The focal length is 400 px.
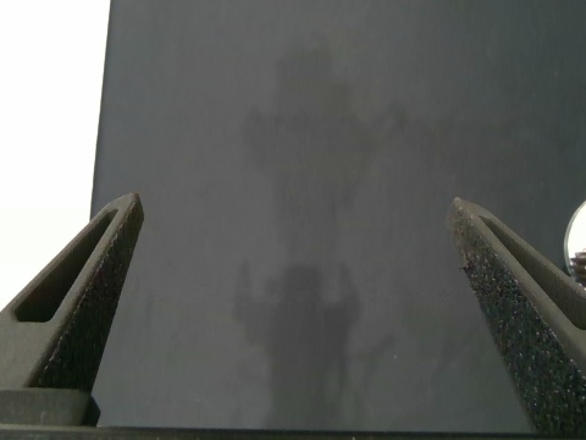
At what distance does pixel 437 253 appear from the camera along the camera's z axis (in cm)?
44.8

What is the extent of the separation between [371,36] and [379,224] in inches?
8.79

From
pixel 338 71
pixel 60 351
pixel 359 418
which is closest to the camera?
pixel 60 351

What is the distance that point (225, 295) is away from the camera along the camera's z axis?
449 mm

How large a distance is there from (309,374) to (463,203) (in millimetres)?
361

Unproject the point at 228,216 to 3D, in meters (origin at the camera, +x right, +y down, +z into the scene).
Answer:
(-0.075, -0.004, 0.457)

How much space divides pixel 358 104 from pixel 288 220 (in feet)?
0.517

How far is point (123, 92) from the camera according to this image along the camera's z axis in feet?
1.559

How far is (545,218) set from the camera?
17.71 inches

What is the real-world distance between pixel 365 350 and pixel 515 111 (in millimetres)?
315

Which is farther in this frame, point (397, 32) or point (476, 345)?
point (397, 32)

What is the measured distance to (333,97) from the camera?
468 mm

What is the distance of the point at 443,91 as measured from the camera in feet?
1.530

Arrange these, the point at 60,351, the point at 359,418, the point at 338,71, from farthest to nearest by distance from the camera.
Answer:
the point at 338,71 → the point at 359,418 → the point at 60,351

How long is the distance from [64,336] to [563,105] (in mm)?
541

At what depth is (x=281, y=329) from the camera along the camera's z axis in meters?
0.444

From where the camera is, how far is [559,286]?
0.093 metres

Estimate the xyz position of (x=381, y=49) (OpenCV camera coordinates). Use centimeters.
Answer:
(10.3, -20.0, 47.3)

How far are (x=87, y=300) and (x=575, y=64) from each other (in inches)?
22.09

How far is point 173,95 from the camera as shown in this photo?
0.473m

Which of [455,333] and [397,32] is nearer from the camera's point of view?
[455,333]

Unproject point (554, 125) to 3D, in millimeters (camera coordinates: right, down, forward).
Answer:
(289, -105, 460)

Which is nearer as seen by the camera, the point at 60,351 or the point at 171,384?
the point at 60,351
